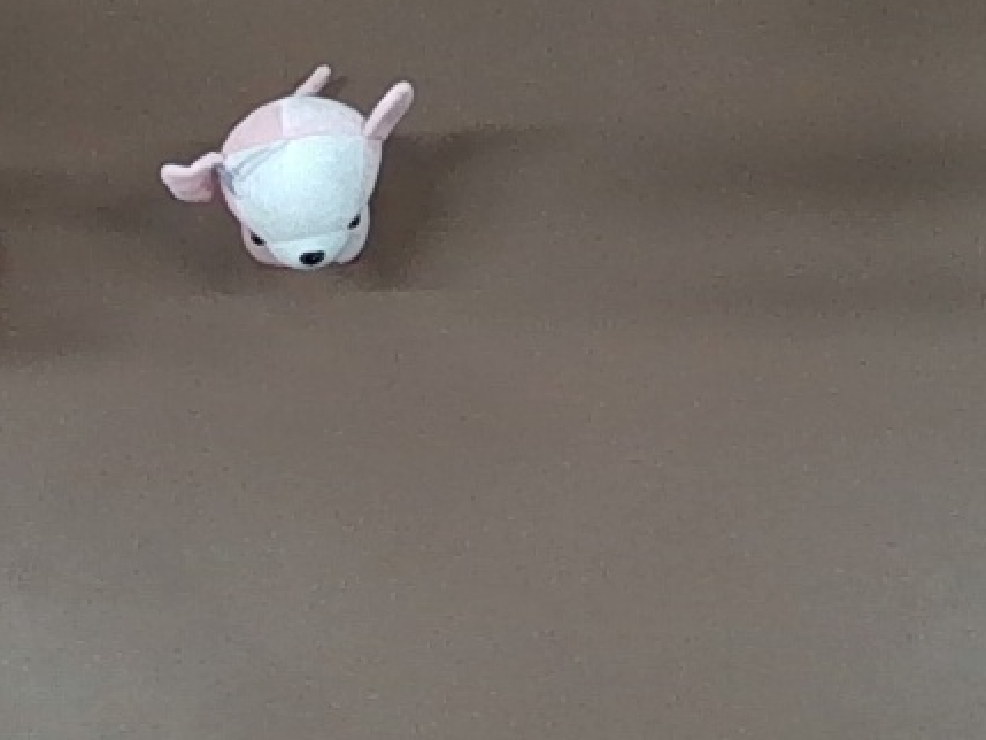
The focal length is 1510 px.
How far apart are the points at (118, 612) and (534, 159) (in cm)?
43.5
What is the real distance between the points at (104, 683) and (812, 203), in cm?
60.1
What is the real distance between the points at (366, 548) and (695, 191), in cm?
35.2
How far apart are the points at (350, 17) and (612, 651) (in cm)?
50.6
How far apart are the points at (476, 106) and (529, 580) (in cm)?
34.8
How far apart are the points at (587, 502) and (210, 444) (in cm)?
26.6
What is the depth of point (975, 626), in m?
1.012
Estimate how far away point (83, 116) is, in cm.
115.3
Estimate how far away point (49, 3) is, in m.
1.193
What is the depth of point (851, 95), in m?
1.149
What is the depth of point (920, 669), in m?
1.003
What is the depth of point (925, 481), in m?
1.046
